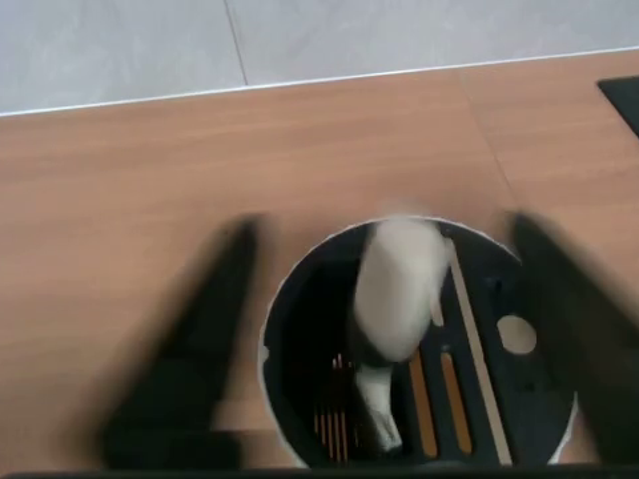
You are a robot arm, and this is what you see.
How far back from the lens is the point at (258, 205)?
Its depth is about 20.4 in.
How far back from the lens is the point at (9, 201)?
Its depth is about 21.5 in.
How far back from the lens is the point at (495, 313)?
Its depth is about 8.0 in.
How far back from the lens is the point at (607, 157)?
Its depth is about 21.1 in.
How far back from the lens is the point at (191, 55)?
Its depth is about 25.0 in.
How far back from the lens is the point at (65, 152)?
Its depth is about 23.4 in.
